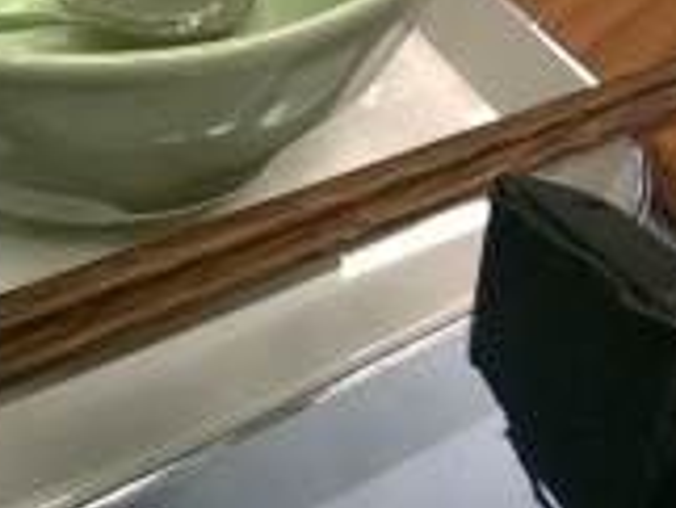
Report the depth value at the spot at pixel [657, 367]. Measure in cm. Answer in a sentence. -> The spot at pixel [657, 367] lies at roughly 7.9 centimeters from the camera.
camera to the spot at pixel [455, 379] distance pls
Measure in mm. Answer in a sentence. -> The camera is separated from the spot at pixel [455, 379] by 161 millimeters.
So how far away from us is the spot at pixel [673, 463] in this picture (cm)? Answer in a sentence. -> The range from the camera to the spot at pixel [673, 463] is 8.0 centimeters.
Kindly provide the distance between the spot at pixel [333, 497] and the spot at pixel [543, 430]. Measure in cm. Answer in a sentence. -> The spot at pixel [333, 497] and the spot at pixel [543, 430] sit about 6.0 centimeters from each other.
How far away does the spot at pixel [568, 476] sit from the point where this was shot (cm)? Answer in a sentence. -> The spot at pixel [568, 476] has a depth from the camera of 9.0 centimeters.
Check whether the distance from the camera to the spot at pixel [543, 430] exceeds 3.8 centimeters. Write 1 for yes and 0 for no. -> 1
